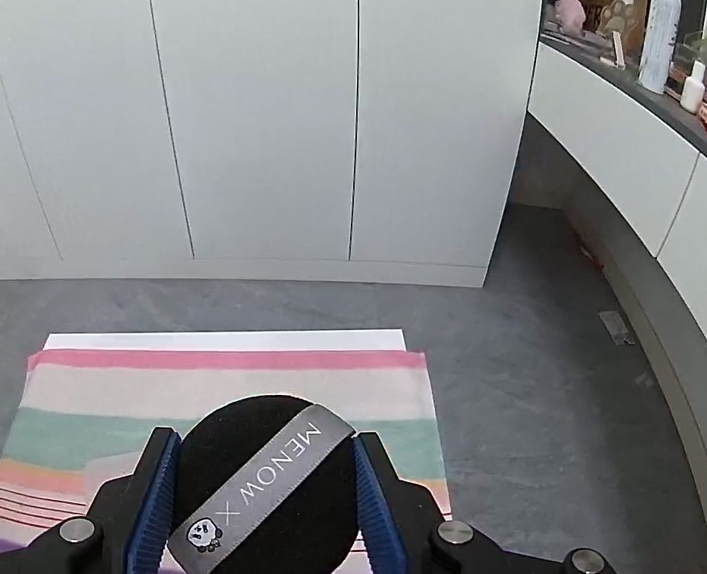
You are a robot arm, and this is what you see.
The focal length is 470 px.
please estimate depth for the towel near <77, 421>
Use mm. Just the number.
512

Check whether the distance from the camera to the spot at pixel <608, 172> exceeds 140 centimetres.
No

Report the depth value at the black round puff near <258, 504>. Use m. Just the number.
0.099

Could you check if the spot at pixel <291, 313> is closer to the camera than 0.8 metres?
No

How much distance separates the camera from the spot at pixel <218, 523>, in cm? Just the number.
9.5

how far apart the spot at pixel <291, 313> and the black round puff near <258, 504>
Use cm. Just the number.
125.5

